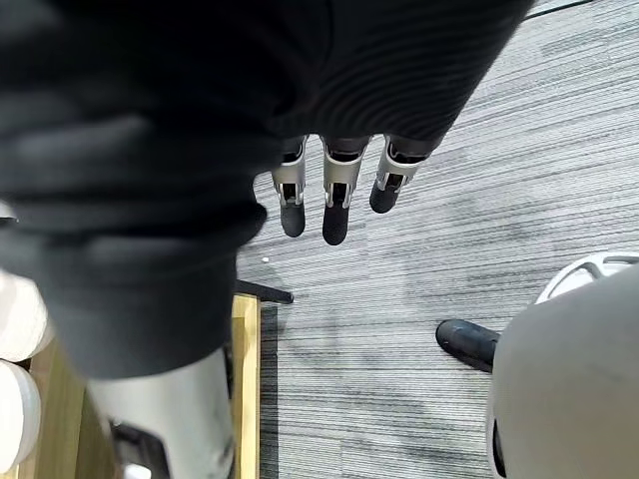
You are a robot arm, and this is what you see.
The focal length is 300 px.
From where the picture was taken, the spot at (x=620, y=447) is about 11.0 cm away.
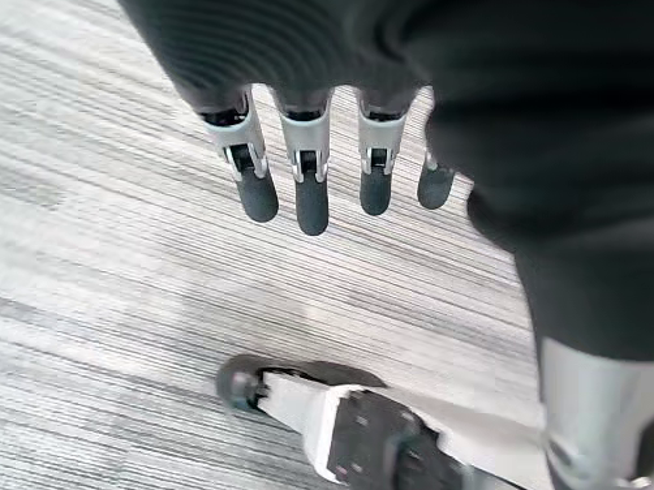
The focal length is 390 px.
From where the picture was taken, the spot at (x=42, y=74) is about 47.9 cm away.
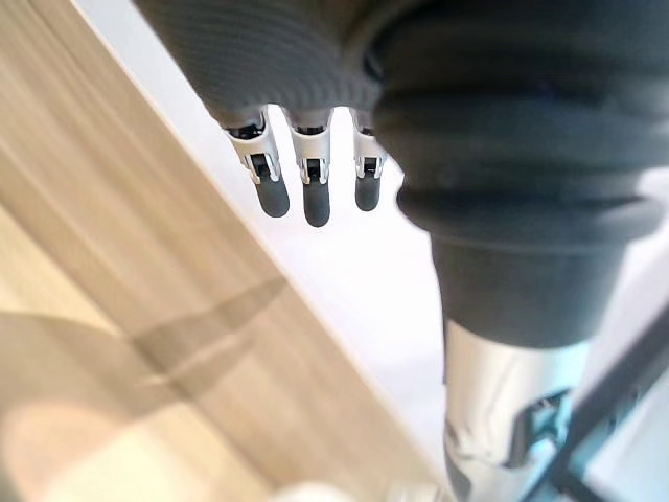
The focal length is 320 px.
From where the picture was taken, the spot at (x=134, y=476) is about 9.5 cm away.
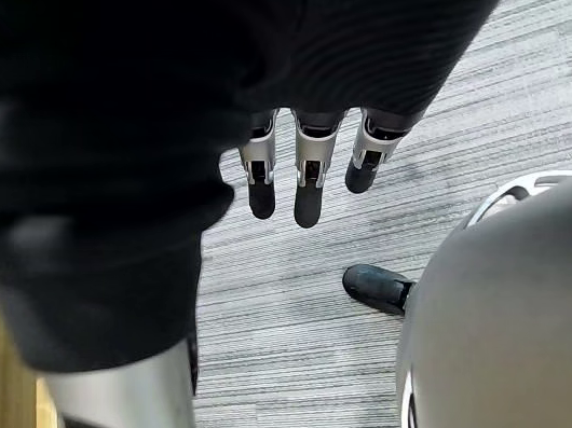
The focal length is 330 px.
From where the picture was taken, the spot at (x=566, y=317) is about 10.0 cm away.
